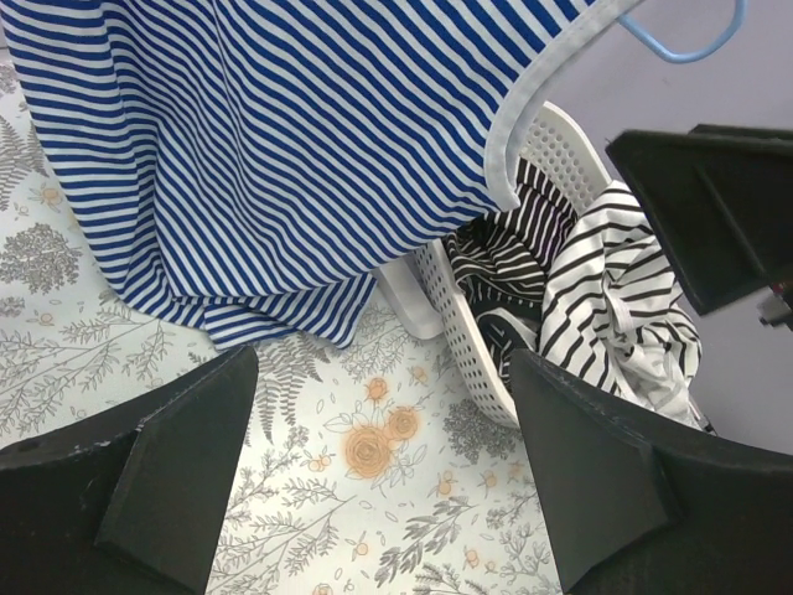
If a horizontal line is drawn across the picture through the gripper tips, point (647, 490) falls below it.
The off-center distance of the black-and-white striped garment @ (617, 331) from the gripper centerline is 20 centimeters right.
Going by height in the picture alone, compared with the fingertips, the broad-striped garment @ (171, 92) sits higher.
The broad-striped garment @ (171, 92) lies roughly 27 centimeters from the fingertips.
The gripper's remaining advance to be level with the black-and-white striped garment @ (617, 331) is 17 centimeters.
